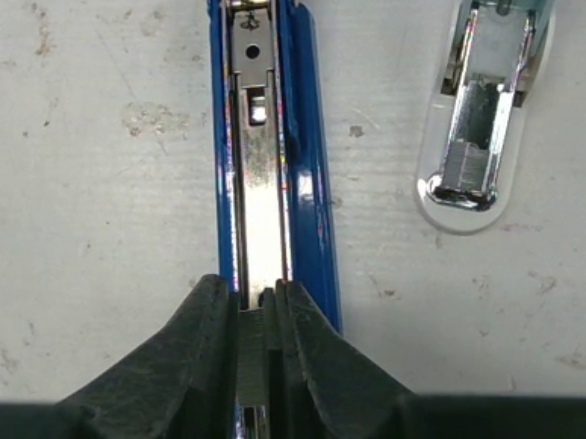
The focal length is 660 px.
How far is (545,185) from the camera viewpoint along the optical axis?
0.197 meters

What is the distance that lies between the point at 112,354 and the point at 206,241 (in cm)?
4.7

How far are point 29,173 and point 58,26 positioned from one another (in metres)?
0.051

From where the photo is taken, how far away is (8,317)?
0.698 feet

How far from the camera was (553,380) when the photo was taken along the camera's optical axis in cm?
19.3

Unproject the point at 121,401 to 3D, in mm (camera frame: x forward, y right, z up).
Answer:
(78, -20, -22)

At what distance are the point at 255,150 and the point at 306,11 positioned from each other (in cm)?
5.4

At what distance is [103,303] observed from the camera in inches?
8.25

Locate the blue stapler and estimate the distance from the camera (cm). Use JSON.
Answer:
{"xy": [305, 153], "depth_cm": 18.7}

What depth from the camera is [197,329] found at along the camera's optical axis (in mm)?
108

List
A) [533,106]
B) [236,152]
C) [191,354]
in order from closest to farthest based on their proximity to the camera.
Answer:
1. [191,354]
2. [236,152]
3. [533,106]

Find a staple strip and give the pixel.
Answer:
(255, 333)

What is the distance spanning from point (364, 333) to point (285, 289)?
0.072 metres

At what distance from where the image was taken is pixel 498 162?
0.182m

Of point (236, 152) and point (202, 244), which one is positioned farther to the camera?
point (202, 244)

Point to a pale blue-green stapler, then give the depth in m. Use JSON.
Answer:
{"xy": [511, 31], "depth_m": 0.178}

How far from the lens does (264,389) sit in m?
0.147

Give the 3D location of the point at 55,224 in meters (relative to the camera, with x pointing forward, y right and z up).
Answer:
(0.213, -0.078, -0.002)

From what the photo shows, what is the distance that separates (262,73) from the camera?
0.182m

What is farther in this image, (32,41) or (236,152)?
(32,41)
